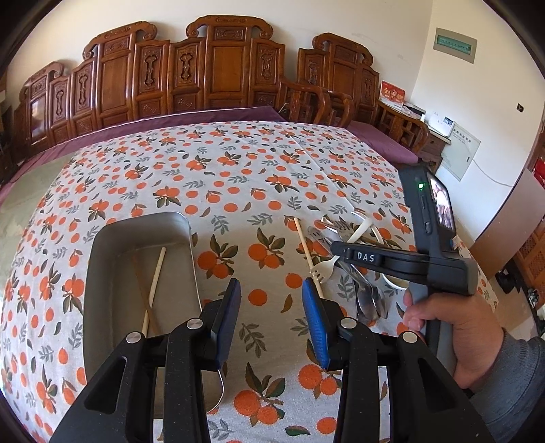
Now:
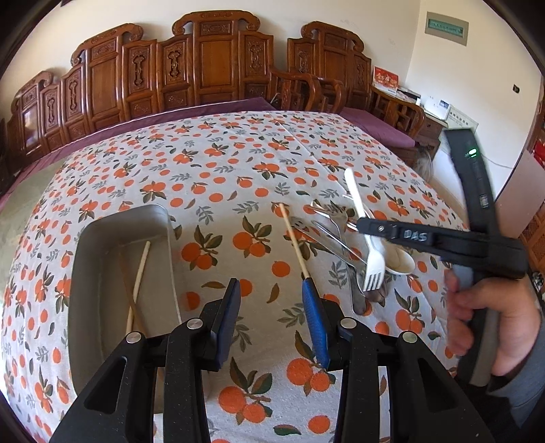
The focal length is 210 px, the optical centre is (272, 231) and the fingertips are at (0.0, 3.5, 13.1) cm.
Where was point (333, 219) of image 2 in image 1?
[341, 236]
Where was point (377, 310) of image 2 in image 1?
[380, 322]
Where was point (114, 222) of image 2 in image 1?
[130, 226]
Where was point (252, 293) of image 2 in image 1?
[266, 303]
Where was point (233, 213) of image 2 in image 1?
[248, 224]
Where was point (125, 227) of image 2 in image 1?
[141, 231]
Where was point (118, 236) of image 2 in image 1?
[133, 240]
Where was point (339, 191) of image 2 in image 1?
[348, 208]
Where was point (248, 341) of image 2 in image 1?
[263, 348]
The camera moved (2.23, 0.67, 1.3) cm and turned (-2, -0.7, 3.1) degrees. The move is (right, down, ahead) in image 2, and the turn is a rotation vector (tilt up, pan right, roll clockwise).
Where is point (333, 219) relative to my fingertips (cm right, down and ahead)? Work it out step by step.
Same point in image 1: (341, 236)
Lens distortion: too large to triangulate
Depth ~ 27.5 cm
Right of the camera ~ 8.3 cm
Down from the camera ~ -1.6 cm
From the fingertips = (right, down, depth) - fingertips = (8.3, -1.6, 27.5) - (0.0, 3.5, 13.1) = (8.3, -5.1, 14.4) cm
Between the fingers? no
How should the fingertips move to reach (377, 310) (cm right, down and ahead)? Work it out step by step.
Same point in image 1: (380, 322)
Lens distortion: too large to triangulate
Depth ~ 20.8 cm
Right of the camera ~ 12.2 cm
Down from the camera ~ 9.1 cm
From the fingertips = (right, down, depth) - fingertips = (12.2, 9.1, 20.8) - (0.0, 3.5, 13.1) = (12.2, 5.6, 7.7) cm
Between the fingers? no
